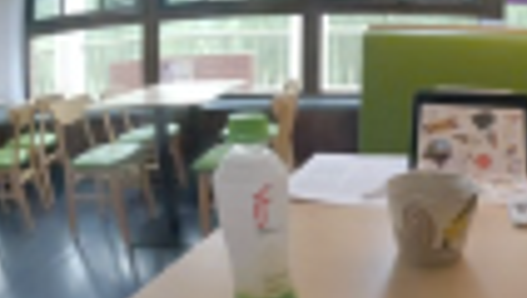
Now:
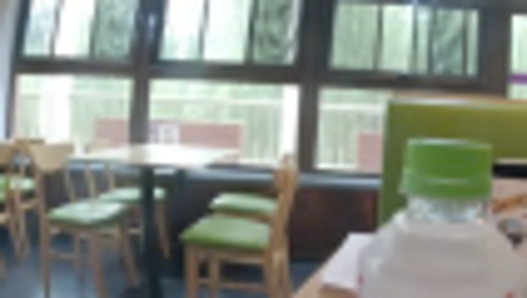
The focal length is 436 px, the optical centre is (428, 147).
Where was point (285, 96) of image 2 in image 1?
[291, 25]
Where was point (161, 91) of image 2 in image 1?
[172, 31]
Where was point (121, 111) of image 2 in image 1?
[135, 54]
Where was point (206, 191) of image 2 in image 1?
[217, 121]
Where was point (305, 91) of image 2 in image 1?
[308, 19]
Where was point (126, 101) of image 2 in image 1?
[138, 44]
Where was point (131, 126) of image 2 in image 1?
[145, 68]
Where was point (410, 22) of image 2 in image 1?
out of view
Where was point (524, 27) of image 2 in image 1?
out of view
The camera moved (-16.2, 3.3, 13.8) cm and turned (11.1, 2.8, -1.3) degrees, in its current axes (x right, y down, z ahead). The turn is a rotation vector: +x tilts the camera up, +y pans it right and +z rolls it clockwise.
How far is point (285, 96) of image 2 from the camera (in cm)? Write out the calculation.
In image 1: (291, 25)
Lens distortion: too large to triangulate
Depth: about 311.0 cm
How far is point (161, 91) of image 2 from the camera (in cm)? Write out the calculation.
In image 1: (172, 31)
Lens distortion: too large to triangulate
Depth: about 287.9 cm
